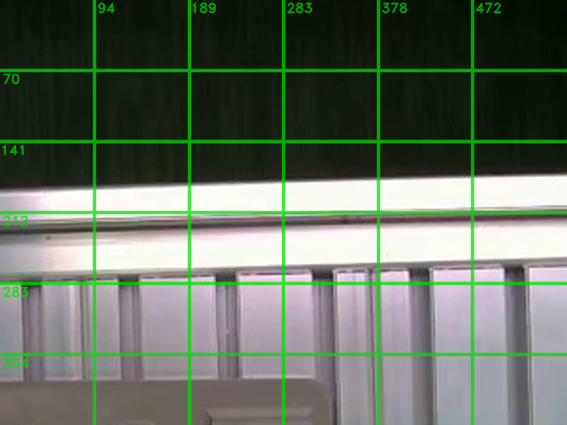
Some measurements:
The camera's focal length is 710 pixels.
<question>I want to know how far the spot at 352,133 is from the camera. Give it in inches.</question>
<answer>44.3 inches</answer>
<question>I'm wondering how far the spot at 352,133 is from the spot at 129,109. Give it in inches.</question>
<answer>13.6 inches</answer>
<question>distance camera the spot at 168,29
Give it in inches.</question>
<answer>44.4 inches</answer>
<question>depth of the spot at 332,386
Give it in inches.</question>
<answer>11.3 inches</answer>
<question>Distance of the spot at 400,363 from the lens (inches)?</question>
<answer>11.4 inches</answer>
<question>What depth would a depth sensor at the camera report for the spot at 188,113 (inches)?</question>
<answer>43.7 inches</answer>
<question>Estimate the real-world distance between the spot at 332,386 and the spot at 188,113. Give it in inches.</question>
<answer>34.2 inches</answer>
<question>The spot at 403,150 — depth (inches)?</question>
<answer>44.4 inches</answer>
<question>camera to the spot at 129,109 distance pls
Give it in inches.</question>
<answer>43.5 inches</answer>
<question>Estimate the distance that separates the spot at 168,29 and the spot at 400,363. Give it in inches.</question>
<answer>36.8 inches</answer>
